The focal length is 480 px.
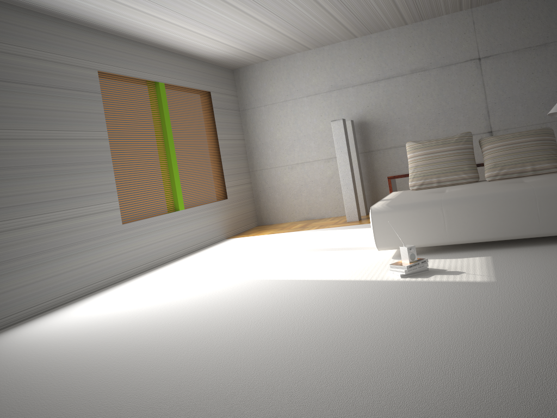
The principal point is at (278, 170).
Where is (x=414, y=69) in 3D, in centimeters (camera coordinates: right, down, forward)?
(235, -173, 828)

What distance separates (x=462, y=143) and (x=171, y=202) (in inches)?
163

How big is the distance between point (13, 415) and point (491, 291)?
289 centimetres

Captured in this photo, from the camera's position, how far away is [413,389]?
206 centimetres

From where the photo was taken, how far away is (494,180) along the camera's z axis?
17.5 ft

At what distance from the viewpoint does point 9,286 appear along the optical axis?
4448mm

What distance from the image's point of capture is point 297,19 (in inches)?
276

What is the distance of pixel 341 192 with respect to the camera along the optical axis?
29.2 feet

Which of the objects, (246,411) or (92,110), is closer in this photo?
(246,411)

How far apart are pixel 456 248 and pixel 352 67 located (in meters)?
4.82

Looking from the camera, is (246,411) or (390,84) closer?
(246,411)

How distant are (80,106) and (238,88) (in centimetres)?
431

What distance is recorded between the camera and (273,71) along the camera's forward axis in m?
9.24

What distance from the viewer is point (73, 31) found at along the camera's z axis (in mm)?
5686

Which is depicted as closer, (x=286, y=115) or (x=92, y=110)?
(x=92, y=110)

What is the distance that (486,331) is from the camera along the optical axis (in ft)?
8.37

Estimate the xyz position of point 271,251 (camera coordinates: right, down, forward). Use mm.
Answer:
(-88, 1047, 6201)

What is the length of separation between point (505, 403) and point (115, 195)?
5031 mm

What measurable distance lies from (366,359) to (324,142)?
6.69 m

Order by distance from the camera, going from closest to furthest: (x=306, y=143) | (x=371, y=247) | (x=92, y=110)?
1. (x=371, y=247)
2. (x=92, y=110)
3. (x=306, y=143)

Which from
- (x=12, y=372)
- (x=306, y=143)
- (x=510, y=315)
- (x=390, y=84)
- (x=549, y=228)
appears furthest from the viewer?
(x=306, y=143)

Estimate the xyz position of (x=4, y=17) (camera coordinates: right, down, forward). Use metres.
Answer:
(-2.75, -1.54, 4.83)

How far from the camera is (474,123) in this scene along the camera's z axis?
7982 millimetres
